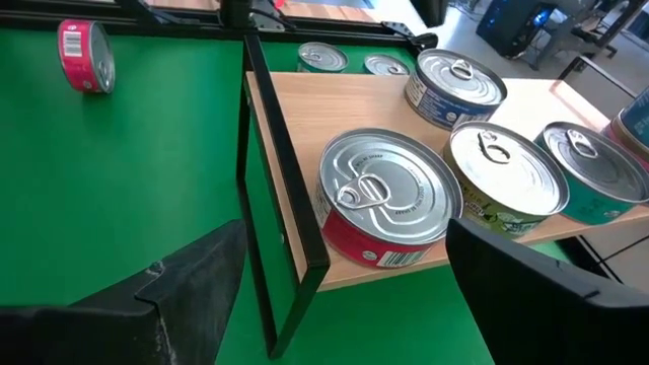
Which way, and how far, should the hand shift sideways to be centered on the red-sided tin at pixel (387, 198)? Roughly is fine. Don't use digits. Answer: Right by one inch
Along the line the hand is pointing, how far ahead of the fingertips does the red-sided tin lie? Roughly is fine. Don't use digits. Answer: Three inches
